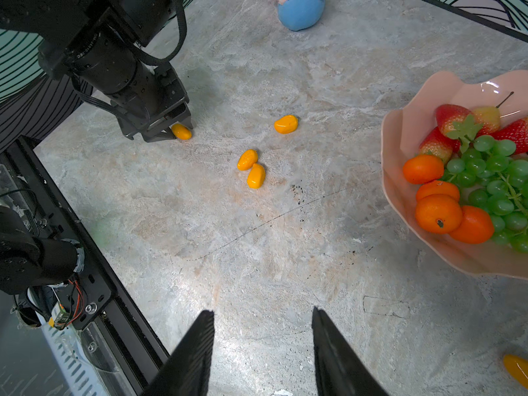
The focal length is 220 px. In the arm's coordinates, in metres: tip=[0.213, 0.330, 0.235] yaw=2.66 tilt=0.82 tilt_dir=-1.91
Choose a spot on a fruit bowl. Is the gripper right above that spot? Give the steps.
Fruit bowl: at (396, 134)
Going straight down, the gripper lands at: (283, 292)
Gap right in the picture ≈ 0.160 m
Gap up in the picture ≈ 0.188 m
Picture right, in the arm's axes = (cos(yaw), sin(yaw)) = (cos(2.66), sin(2.66)) = (-0.886, 0.463)
Picture up, in the arm's axes = (-sin(yaw), cos(yaw)) = (-0.463, -0.886)
Move = gap right × picture right + gap up × picture up = 0.160 × (-0.886, 0.463) + 0.188 × (-0.463, -0.886) = (-0.229, -0.092) m
Target = tip + move = (0.213, 0.330) + (-0.229, -0.092) = (-0.016, 0.238) m
Length of the move = √((-0.229)² + (-0.092)²) = 0.247 m
Lined up (within 0.02 m)? 0.247 ≥ 0.02, so no
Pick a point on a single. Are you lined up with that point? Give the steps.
Single: at (285, 124)
Going straight down, the gripper lands at: (283, 292)
Gap right in the picture ≈ 0.014 m
Gap up in the picture ≈ 0.239 m
Picture right, in the arm's axes = (cos(yaw), sin(yaw)) = (cos(2.66), sin(2.66)) = (-0.886, 0.463)
Picture up, in the arm's axes = (-sin(yaw), cos(yaw)) = (-0.463, -0.886)
Move = gap right × picture right + gap up × picture up = 0.014 × (-0.886, 0.463) + 0.239 × (-0.463, -0.886) = (-0.123, -0.205) m
Target = tip + move = (0.213, 0.330) + (-0.123, -0.205) = (0.090, 0.125) m
Length of the move = √((-0.123)² + (-0.205)²) = 0.239 m
Lined up (within 0.02 m)? 0.239 ≥ 0.02, so no
